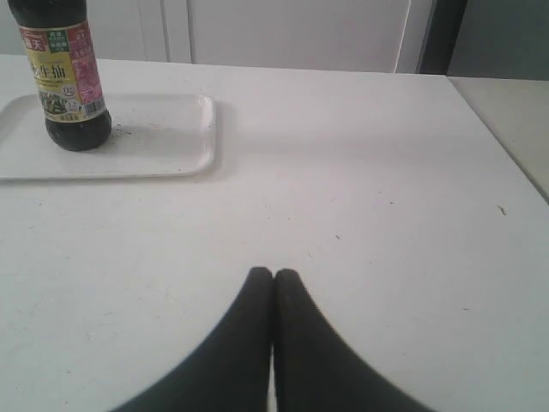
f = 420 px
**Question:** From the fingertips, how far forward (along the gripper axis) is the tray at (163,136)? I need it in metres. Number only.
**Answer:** 0.388

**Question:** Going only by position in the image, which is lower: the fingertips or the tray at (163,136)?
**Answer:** the fingertips

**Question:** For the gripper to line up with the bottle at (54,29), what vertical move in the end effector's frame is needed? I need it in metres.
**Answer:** up by 0.071

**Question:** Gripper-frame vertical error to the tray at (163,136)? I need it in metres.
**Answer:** down by 0.045

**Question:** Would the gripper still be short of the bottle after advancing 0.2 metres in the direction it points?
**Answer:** yes

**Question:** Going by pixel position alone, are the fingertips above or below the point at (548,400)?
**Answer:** above

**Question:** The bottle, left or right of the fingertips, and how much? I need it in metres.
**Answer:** left by 0.195

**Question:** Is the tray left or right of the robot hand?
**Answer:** left

